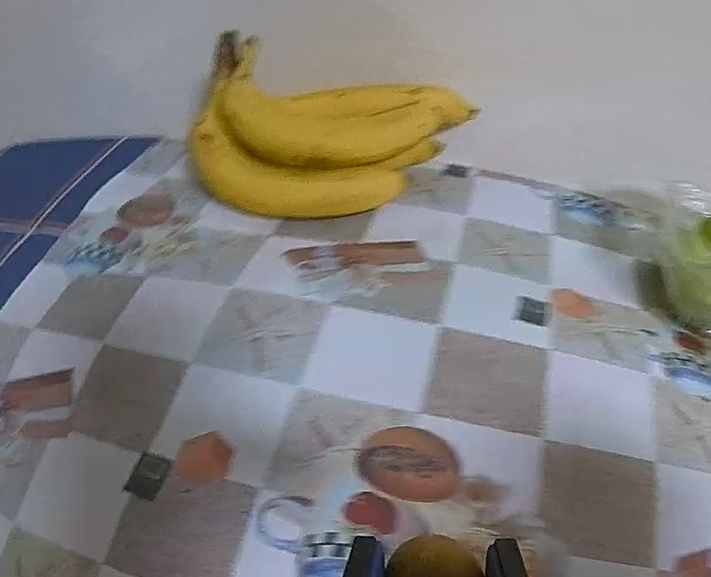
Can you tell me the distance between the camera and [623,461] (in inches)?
9.55

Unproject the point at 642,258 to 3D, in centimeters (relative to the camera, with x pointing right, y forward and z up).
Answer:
(21.9, 37.0, 3.2)

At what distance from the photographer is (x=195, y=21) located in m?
0.428

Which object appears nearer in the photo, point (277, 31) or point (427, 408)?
point (427, 408)

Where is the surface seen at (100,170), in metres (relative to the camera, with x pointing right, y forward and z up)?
(-0.248, 0.469, 0.126)

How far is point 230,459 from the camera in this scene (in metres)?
0.251

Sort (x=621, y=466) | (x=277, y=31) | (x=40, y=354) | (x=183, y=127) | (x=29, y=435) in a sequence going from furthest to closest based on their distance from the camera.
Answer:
1. (x=183, y=127)
2. (x=277, y=31)
3. (x=40, y=354)
4. (x=29, y=435)
5. (x=621, y=466)

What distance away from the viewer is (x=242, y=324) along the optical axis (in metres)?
0.315

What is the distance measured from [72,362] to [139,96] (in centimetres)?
30.8

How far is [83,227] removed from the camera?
1.313 ft

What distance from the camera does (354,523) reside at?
0.227 meters

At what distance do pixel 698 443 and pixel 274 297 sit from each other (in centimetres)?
27.1

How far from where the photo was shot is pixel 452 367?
28.9cm

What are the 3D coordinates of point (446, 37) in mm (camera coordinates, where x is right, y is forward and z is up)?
(64, 389, 206)

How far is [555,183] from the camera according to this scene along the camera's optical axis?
1.429ft

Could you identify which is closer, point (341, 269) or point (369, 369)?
point (369, 369)

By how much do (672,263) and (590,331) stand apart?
7.9 centimetres

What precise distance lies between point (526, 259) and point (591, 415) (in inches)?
5.18

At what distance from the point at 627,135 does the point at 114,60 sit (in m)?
0.481

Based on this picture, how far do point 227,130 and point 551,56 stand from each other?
252 mm

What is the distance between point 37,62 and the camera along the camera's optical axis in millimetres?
480

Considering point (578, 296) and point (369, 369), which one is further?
point (578, 296)

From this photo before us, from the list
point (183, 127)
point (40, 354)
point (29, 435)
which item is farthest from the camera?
point (183, 127)
